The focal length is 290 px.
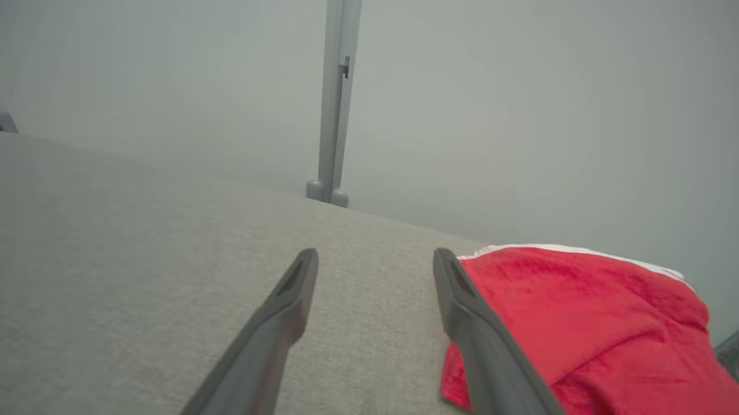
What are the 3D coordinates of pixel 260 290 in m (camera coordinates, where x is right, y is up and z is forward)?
(-0.083, -0.047, 0.220)

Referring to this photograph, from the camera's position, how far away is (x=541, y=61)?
1.512ft

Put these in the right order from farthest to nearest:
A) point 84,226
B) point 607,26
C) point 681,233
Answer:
point 681,233 → point 607,26 → point 84,226

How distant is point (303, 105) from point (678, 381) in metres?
0.651

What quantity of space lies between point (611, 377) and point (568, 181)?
0.515m

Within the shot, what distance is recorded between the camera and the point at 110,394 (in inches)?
5.71

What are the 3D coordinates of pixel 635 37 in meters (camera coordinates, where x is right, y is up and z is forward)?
(0.417, 0.299, 0.414)

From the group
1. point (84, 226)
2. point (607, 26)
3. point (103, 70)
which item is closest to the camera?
point (84, 226)

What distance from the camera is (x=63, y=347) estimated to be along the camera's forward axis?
6.29 inches

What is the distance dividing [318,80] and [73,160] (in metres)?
0.412

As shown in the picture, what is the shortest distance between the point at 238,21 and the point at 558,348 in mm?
702

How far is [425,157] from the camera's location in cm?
59.2

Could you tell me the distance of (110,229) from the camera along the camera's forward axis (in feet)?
0.826

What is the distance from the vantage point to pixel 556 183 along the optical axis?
559 mm

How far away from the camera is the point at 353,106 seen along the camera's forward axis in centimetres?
56.9

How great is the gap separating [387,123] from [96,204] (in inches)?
18.47

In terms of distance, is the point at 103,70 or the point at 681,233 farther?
the point at 103,70

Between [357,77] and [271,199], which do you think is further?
[357,77]

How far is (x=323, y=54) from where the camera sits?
0.540 meters

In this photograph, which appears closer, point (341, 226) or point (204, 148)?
point (341, 226)

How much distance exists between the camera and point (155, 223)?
26.9 centimetres

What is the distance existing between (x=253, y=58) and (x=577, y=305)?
2.186 ft

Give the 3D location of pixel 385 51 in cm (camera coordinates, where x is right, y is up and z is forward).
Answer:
(3.2, 32.1, 50.4)
